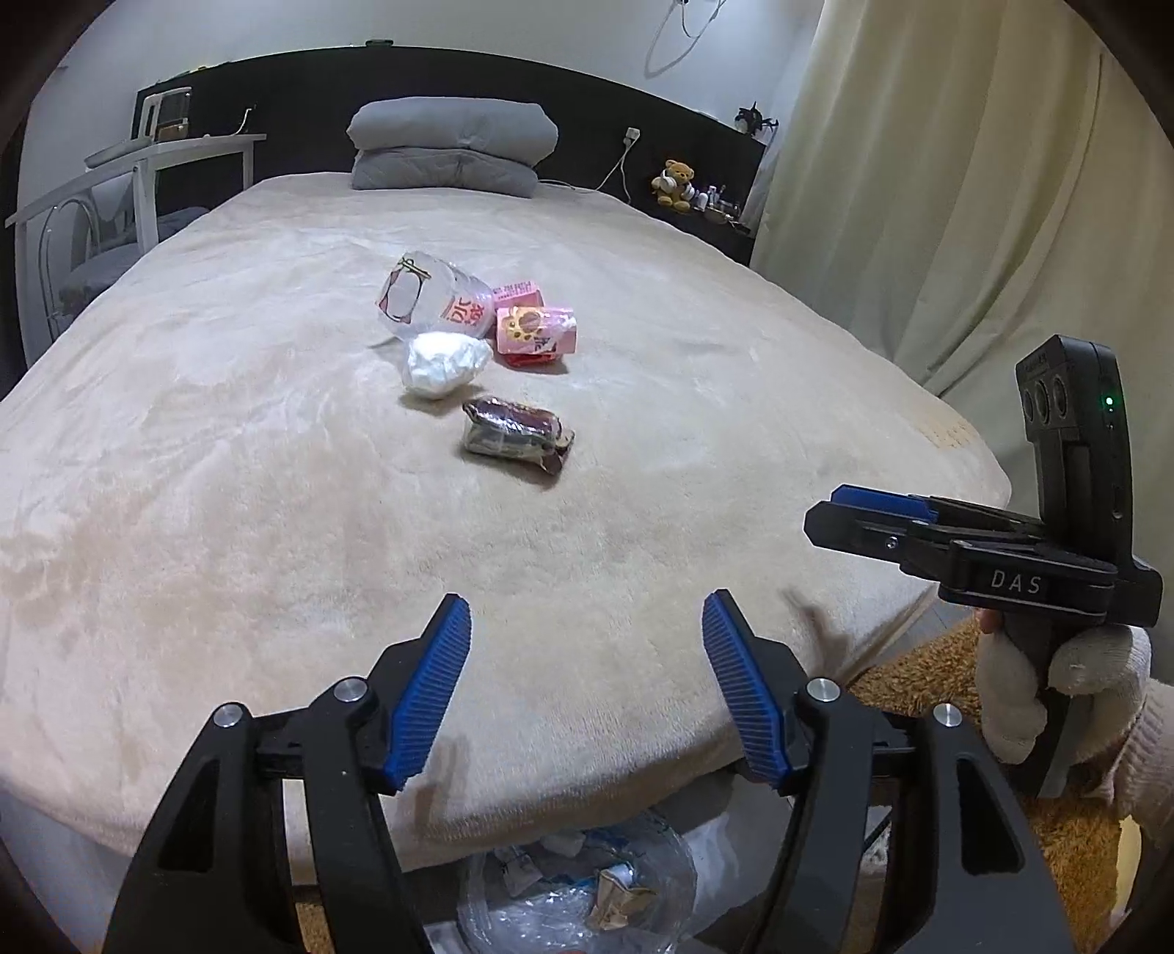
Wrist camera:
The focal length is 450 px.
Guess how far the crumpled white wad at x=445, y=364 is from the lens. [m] The crumpled white wad at x=445, y=364 sits about 0.258 meters away.
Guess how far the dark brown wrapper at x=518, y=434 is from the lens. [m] The dark brown wrapper at x=518, y=434 sits about 0.235 meters away.
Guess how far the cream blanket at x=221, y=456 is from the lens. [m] The cream blanket at x=221, y=456 sits about 0.180 meters away.
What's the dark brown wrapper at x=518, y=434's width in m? It measures about 0.033 meters.
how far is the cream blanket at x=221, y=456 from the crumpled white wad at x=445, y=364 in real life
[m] ~0.144 meters
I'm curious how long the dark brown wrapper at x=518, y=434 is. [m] Somewhere around 0.059 meters.
